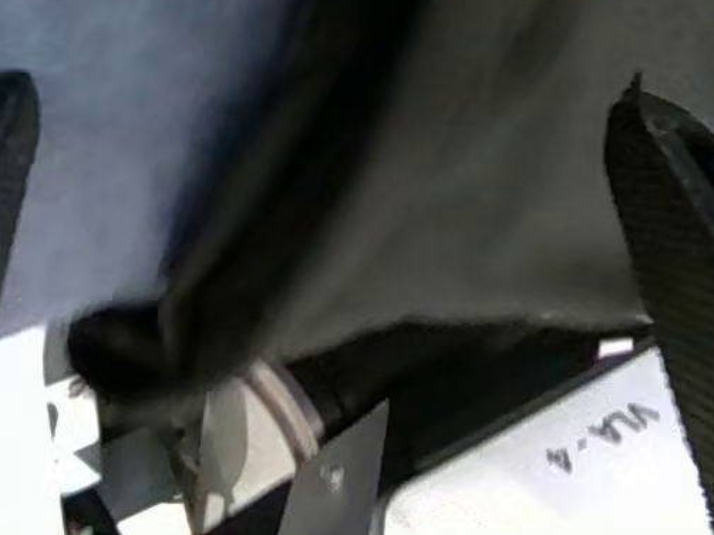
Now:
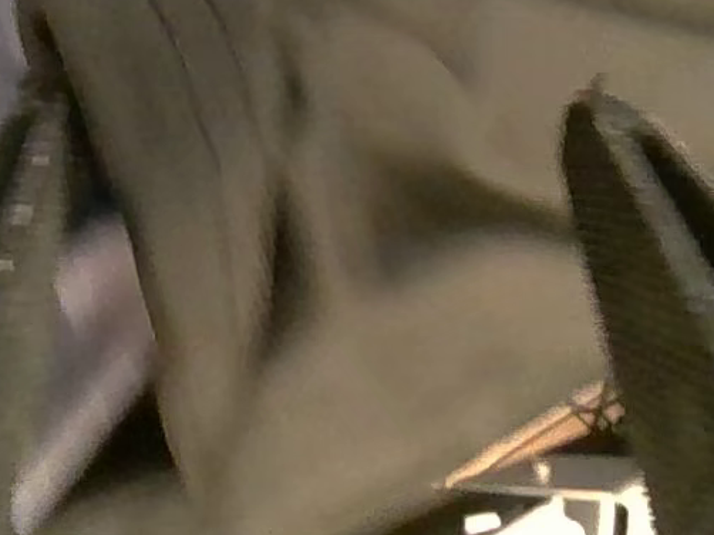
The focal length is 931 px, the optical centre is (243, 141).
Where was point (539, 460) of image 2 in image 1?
hidden
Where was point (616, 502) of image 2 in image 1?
out of view
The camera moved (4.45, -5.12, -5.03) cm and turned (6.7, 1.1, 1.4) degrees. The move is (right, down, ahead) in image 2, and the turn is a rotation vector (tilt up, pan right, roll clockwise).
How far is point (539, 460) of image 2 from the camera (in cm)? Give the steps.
Match in image 1: hidden, so can't triangulate
Depth ≈ 51.1 cm
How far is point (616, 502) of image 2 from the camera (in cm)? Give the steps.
Match in image 1: out of view, so can't triangulate
Depth ≈ 48.3 cm
